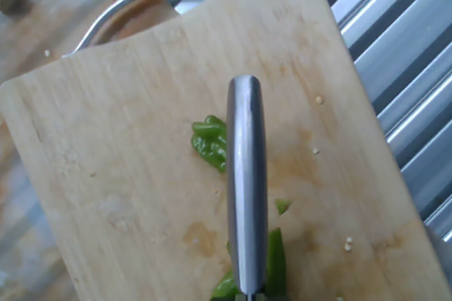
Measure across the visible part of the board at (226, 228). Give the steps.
Real span ~ 23.3 cm
Edges: (77, 290), (393, 160)
Span in pixels = sqrt((393 - 77)**2 + (290 - 160)**2) = 342 px
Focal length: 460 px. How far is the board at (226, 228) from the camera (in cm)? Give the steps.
Depth = focal length * real span / span in pixels = 460 * 23.3 / 342 = 31.3 cm
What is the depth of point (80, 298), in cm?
31.4
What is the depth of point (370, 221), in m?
0.313
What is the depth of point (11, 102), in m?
0.317
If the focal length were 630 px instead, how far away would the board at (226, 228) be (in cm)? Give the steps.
Depth = focal length * real span / span in pixels = 630 * 23.3 / 342 = 42.9 cm
